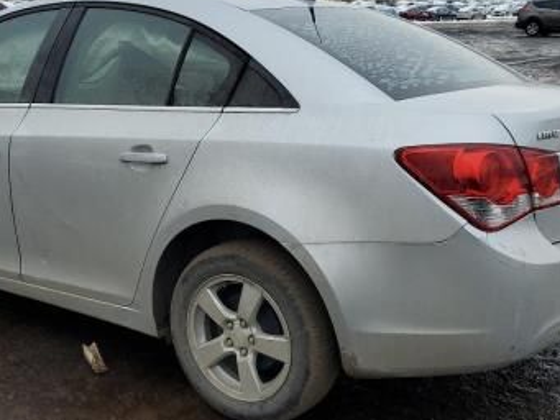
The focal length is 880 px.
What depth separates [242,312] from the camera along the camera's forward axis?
10.6ft

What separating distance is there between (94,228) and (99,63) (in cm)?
74

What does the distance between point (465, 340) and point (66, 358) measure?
191cm

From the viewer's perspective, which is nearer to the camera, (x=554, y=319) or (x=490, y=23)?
(x=554, y=319)

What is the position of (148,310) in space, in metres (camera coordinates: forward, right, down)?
(3.53, -0.53, 0.41)

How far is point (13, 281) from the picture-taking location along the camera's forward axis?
3.98 m

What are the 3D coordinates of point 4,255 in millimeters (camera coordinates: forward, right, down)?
(3987, -1285, 211)

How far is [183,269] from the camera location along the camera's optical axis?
3499 millimetres

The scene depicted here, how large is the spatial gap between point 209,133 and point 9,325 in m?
1.76

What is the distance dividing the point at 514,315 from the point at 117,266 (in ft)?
5.16

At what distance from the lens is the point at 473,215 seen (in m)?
2.86

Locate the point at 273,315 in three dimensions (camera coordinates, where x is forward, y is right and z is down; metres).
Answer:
(3.24, -0.03, 0.39)

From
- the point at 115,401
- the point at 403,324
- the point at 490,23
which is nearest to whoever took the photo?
the point at 403,324

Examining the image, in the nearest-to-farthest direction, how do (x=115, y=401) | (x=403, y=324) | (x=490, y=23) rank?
(x=403, y=324), (x=115, y=401), (x=490, y=23)

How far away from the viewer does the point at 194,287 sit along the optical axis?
3.35 meters

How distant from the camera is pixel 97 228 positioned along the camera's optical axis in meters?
3.59

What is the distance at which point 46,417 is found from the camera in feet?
11.1

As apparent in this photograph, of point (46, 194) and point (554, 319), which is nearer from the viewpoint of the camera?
point (554, 319)

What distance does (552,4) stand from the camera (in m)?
36.6

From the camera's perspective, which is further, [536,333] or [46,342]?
[46,342]

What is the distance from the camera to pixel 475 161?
287 centimetres

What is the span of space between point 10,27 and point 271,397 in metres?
2.20

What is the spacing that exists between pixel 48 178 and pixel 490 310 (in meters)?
1.91
